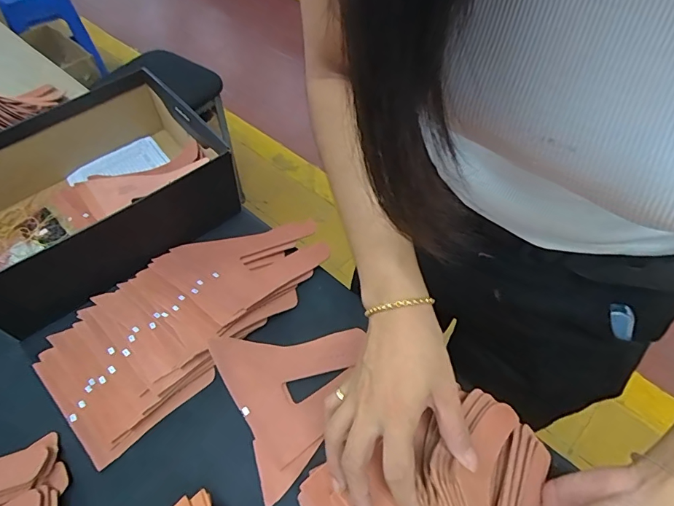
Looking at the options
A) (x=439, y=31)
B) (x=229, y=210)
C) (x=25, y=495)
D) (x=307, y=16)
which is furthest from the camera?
(x=229, y=210)

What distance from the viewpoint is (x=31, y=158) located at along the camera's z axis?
1.986ft

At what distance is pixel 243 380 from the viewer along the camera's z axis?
1.536 feet

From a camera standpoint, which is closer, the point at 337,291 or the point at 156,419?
the point at 156,419

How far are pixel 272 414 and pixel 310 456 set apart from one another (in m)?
0.057

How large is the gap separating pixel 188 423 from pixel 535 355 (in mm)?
363

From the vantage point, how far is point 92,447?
0.428 meters

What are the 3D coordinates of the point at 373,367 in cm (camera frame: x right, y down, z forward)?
(2.6, 8.6, 33.2)

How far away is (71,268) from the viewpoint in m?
0.482

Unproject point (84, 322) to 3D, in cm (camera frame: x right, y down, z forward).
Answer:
(-30.3, 8.4, 50.1)

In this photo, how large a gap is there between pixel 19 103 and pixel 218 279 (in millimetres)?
636

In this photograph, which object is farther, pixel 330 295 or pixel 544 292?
pixel 330 295

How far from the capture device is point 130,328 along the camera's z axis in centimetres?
47.7

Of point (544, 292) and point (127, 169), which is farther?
point (127, 169)

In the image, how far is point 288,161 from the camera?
5.858 ft

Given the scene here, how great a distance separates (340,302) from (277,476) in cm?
20.1

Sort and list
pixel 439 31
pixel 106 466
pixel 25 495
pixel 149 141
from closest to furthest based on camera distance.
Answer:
pixel 439 31 → pixel 25 495 → pixel 106 466 → pixel 149 141

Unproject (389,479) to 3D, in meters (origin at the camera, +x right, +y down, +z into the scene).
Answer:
(0.033, 0.148, 0.292)

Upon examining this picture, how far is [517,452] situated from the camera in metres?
0.388

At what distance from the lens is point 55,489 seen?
0.391 metres

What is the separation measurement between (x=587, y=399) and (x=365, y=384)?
0.313m

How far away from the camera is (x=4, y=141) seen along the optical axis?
0.559m

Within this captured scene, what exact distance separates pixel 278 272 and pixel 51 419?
322mm
